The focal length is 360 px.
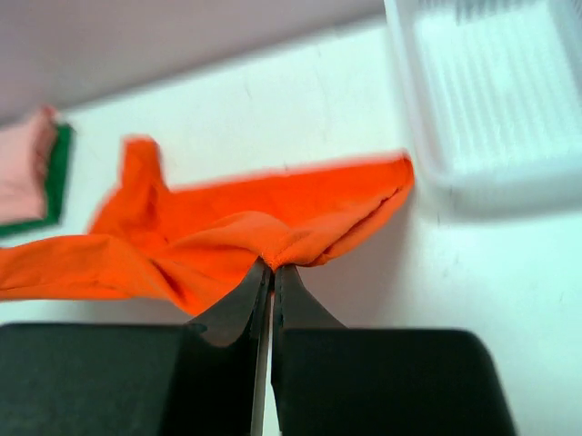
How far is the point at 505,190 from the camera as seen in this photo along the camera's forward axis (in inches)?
16.89

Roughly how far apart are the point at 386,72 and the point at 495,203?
245 millimetres

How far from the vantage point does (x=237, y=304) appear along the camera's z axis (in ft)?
0.297

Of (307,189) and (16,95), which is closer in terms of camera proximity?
(307,189)

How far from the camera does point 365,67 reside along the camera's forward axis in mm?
538

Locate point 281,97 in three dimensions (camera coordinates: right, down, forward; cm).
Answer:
(-1.6, -20.3, 57.2)

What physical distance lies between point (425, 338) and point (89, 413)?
0.030m

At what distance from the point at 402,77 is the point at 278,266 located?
38.7 cm

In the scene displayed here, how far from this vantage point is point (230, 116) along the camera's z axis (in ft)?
1.949

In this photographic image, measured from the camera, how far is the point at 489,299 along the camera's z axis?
1.336 ft

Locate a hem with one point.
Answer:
(282, 241)

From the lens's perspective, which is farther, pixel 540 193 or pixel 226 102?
pixel 226 102

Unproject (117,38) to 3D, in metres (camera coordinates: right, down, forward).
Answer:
(-0.285, -0.304, 0.578)

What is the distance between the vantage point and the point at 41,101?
2.334ft

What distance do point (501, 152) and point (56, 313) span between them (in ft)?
2.404

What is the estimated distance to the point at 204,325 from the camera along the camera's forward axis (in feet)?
0.248

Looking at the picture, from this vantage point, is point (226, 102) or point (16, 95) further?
point (16, 95)

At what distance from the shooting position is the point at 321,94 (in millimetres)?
549
